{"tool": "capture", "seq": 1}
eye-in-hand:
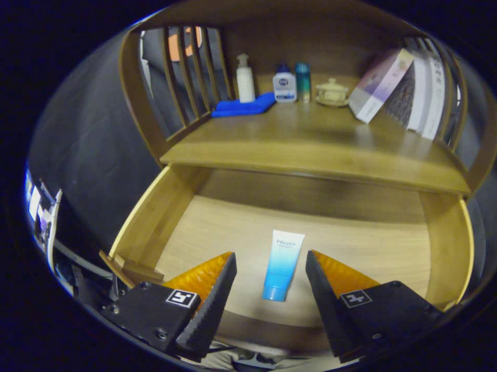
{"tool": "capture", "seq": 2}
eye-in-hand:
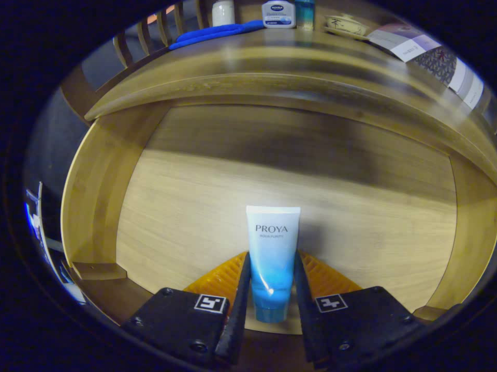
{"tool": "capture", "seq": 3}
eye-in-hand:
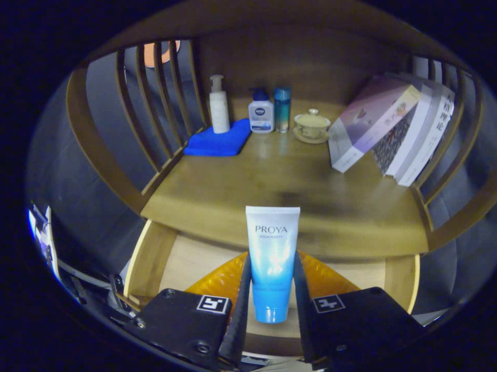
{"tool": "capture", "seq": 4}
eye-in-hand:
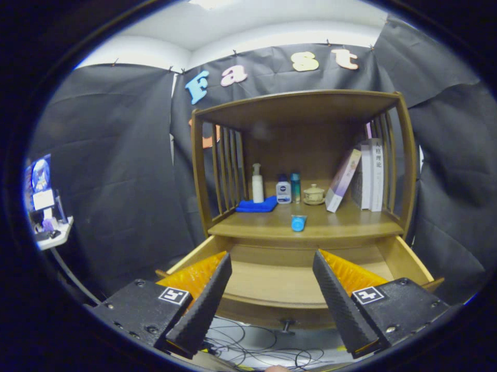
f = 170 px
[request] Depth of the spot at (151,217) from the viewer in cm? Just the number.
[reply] 105.5
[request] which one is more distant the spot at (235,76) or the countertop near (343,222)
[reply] spot at (235,76)
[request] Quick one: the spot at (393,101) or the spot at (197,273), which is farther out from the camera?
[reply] spot at (393,101)
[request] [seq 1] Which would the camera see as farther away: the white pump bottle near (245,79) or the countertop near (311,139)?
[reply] white pump bottle
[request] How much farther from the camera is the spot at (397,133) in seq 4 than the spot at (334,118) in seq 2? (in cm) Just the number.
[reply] 49.6
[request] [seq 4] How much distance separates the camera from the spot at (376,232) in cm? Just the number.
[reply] 29.2
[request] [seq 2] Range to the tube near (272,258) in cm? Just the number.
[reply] 11.1
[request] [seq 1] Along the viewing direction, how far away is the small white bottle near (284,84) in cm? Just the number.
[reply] 35.1
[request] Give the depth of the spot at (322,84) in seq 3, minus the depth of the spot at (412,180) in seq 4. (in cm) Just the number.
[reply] 5.6
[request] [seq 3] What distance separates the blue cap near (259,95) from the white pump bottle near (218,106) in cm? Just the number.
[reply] 10.7
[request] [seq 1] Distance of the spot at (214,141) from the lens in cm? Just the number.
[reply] 27.9
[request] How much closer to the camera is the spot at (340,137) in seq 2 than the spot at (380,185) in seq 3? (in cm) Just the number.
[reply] 7.7
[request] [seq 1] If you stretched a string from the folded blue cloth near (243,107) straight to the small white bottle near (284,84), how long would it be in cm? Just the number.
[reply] 14.1
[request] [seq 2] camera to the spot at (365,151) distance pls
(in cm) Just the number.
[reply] 15.0
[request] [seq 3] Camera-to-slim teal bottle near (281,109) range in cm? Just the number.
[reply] 35.4
